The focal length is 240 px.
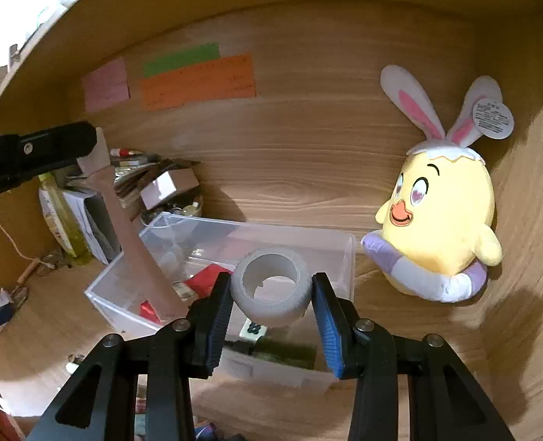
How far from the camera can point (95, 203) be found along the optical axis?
0.295 m

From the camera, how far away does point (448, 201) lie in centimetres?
18.0

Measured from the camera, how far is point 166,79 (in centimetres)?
31.1

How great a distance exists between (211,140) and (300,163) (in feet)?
0.473

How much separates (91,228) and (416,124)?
0.484 metres

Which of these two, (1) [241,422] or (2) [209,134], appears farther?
(2) [209,134]

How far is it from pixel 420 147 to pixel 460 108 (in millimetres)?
118

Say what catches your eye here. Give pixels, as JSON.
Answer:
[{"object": "pale grey ribbed ring-shaped roll", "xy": [271, 289]}, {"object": "clear plastic storage box", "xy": [346, 258]}, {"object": "flat pinkish-brown card strip", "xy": [138, 250]}]

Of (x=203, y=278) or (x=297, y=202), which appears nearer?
(x=203, y=278)

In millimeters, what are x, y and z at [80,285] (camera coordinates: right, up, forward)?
(-323, -110, 300)

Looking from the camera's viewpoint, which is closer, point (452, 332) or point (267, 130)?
point (452, 332)

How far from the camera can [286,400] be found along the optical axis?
175 millimetres

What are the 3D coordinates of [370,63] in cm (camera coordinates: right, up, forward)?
(12.6, 20.0, 24.0)

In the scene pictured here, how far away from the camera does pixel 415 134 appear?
27.2cm

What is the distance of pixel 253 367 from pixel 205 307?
9.6 centimetres

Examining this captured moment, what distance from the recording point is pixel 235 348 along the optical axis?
0.199 m

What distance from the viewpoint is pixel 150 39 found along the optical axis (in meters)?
0.273

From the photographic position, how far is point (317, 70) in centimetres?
26.5
